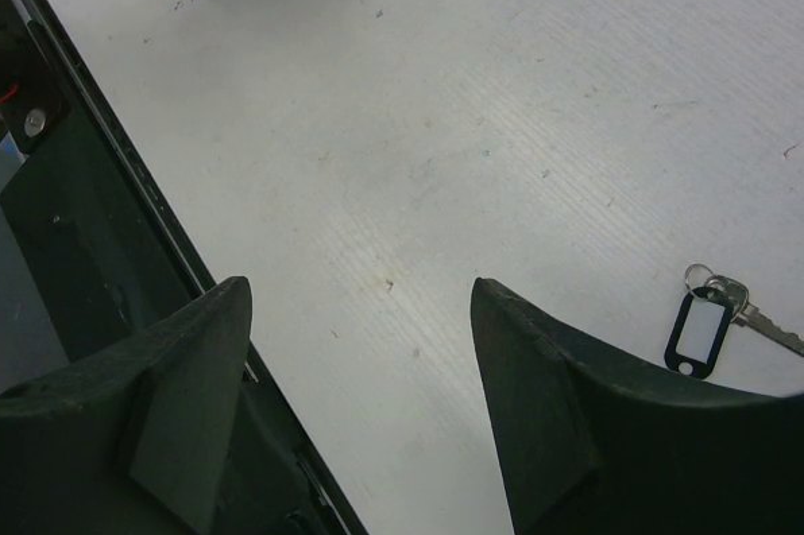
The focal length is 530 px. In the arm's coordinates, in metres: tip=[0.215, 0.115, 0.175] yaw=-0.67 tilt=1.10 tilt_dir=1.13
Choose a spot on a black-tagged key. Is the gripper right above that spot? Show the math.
Black-tagged key: at (702, 332)
Going straight down, the gripper lands at: (488, 307)
Offset right in the picture ~ 0.107 m
Offset up in the picture ~ -0.015 m
Picture right, in the arm's axes = (cos(yaw), sin(yaw)) = (cos(-0.67), sin(-0.67)) = (0.784, -0.621)
Picture up, in the arm's axes = (-sin(yaw), cos(yaw)) = (0.621, 0.784)
Move = offset right * picture right + offset up * picture up = 0.107 * (0.784, -0.621) + (-0.015) * (0.621, 0.784) = (0.075, -0.078) m
Target = tip + move = (0.215, 0.115) + (0.075, -0.078) = (0.290, 0.037) m
Distance to move = sqrt(0.075**2 + (-0.078)**2) = 0.108 m
Lined up (within 0.02 m)? 0.108 >= 0.02, so no
